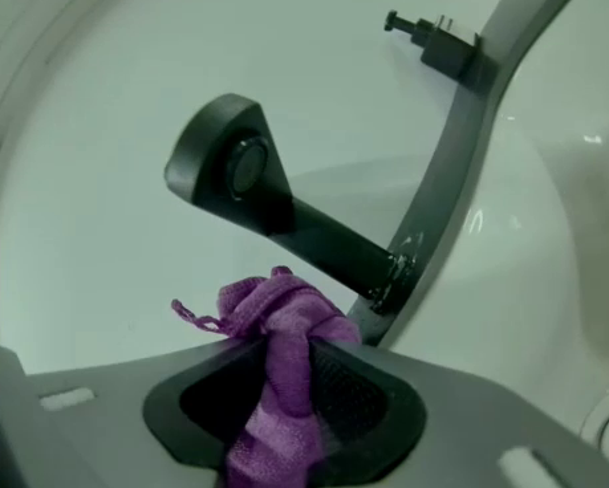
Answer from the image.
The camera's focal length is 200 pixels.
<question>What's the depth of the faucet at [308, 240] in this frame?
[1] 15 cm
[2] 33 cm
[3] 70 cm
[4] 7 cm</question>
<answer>1</answer>
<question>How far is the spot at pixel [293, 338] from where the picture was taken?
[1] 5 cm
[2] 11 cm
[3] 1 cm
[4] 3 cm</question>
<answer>2</answer>
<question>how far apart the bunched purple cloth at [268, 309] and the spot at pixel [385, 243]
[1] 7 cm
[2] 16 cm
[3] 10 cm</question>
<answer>2</answer>
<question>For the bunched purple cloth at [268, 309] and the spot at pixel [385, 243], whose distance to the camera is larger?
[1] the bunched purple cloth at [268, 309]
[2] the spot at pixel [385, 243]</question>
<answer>2</answer>
